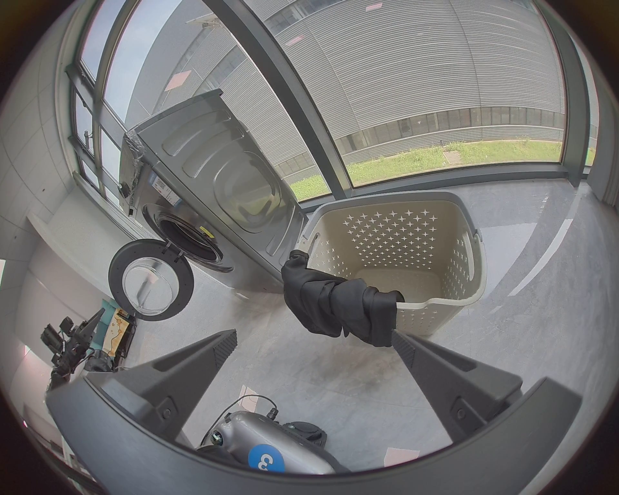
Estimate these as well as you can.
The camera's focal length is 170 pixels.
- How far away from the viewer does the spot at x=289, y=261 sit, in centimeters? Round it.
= 38
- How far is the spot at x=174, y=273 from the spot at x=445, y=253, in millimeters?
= 1126
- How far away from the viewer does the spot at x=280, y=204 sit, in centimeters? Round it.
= 69
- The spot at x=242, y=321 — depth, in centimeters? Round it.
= 84
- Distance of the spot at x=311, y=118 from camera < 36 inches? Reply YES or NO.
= YES.
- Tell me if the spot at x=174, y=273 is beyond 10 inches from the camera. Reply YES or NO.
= YES.
